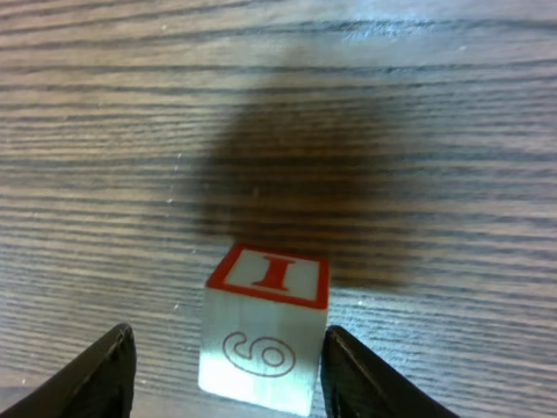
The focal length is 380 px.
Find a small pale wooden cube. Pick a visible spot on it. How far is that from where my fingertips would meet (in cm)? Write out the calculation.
Where the fingertips would meet: pixel (225, 346), depth ≈ 9.5 cm
Small pale wooden cube: pixel (267, 285), depth ≈ 9.5 cm
Forward = object depth - fingertip depth = 9.5 - 9.5 = 0.0 cm
Right of the fingertips ≈ 1.1 cm
Down from the fingertips ≈ -1.5 cm
Straight-line distance = √(forward² + right² + down²) = √(0.0² + 1.1² + (-1.5)²) = 1.9 cm
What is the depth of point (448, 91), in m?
0.093
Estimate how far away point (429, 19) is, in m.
0.090
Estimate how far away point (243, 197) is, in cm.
11.4
